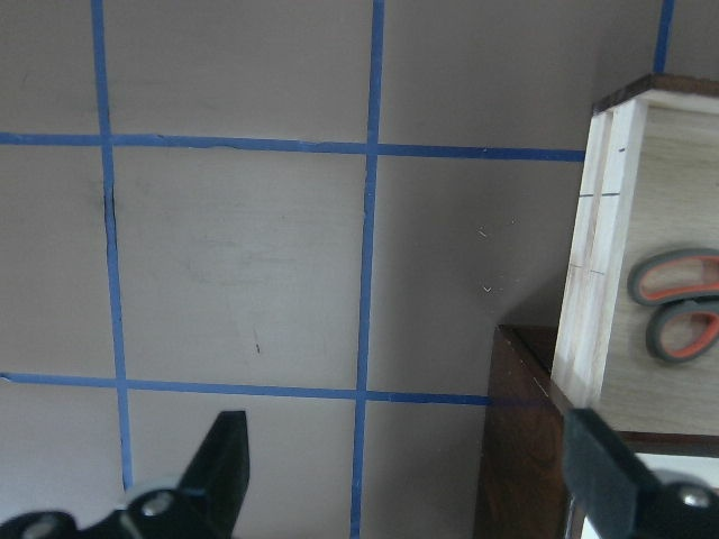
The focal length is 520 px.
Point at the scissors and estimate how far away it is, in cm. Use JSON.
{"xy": [677, 281], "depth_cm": 35.1}
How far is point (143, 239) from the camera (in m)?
0.485
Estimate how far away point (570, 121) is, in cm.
45.4
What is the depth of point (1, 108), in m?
0.468
